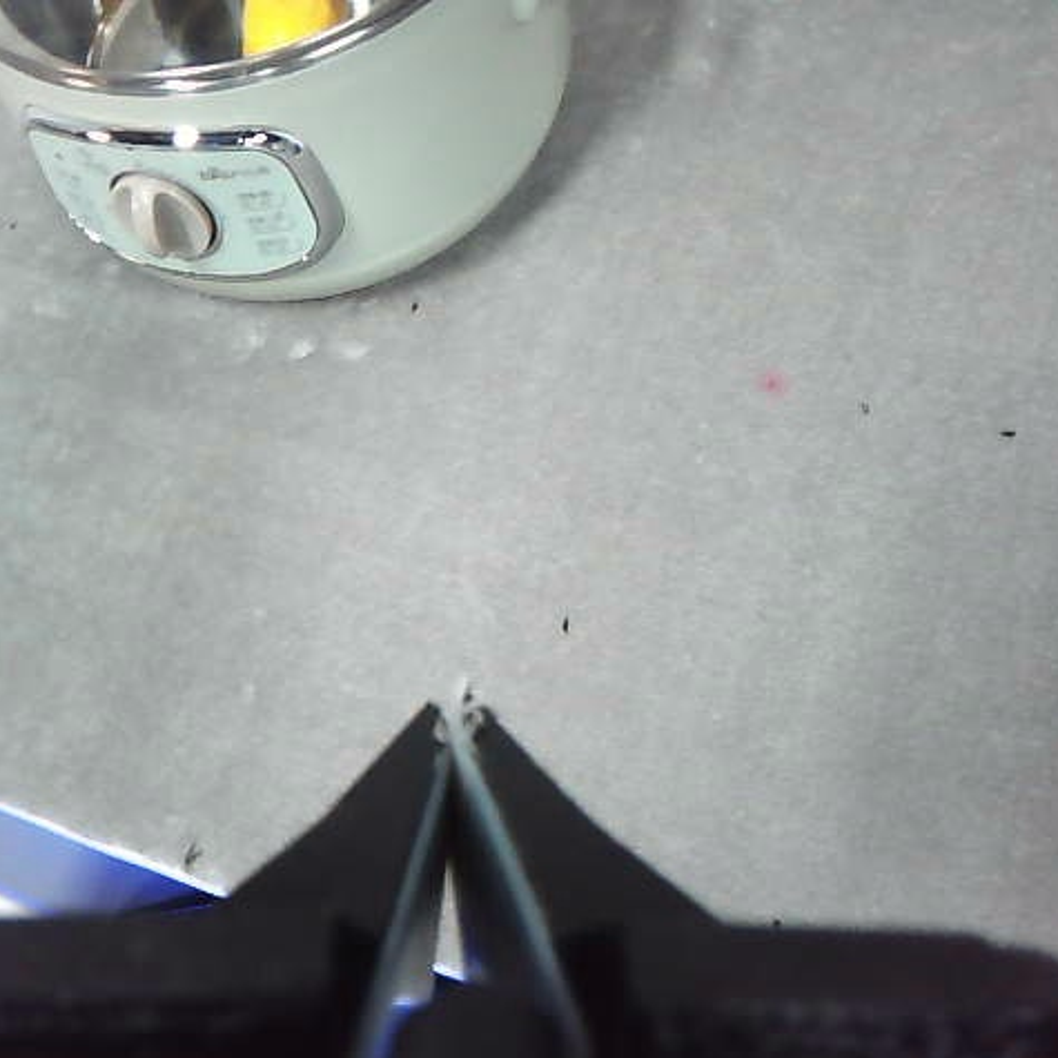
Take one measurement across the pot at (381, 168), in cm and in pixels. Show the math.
Physical size ≈ 20.2 cm
Opposite edges: (32, 151), (537, 151)
Apparent size = 537 − 32 = 505 px
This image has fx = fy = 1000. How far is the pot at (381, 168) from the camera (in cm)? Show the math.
Distance from the camera = focal length × physical size / apparent size = 1000 × 20.2 / 505 = 40.0 cm
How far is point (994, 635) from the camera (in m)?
0.360
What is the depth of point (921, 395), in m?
0.400
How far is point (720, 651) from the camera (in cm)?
37.1
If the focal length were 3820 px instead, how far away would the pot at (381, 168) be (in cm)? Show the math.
Distance from the camera = focal length × physical size / apparent size = 3820 × 20.2 / 505 = 152.8 cm
